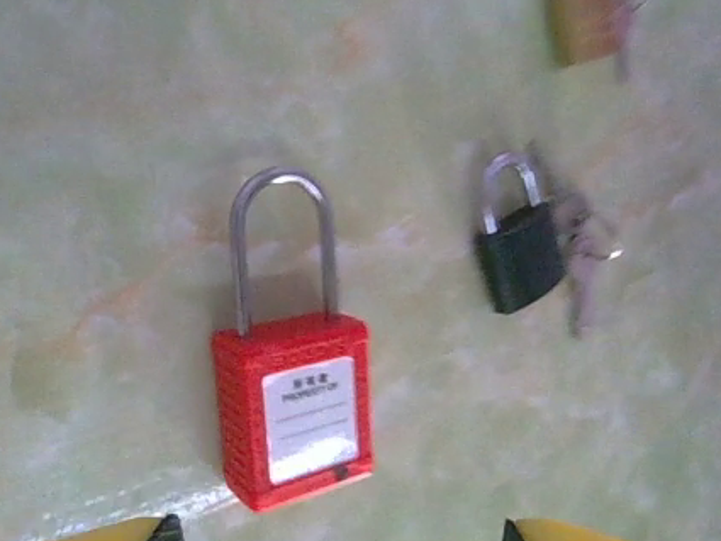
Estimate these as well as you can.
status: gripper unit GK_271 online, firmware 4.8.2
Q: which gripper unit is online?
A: GK_271
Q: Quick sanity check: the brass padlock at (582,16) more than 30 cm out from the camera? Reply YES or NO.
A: NO.
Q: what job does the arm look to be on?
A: Probably picking up a padlock
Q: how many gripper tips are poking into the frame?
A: Two gripper tips are visible at the bottom edge.
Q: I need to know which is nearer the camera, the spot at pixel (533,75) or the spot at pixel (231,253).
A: spot at pixel (231,253)
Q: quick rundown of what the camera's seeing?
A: A red padlock with a white label and a smaller black padlock with keys next to it are on a pale green, marbled surface. Part of a brass-coloured object is cut off at the top right. Yellow gripper tips show along the bottom edge.
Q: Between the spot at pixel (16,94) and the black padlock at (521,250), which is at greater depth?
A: black padlock at (521,250)
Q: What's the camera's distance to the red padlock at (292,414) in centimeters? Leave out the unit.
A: 17.1
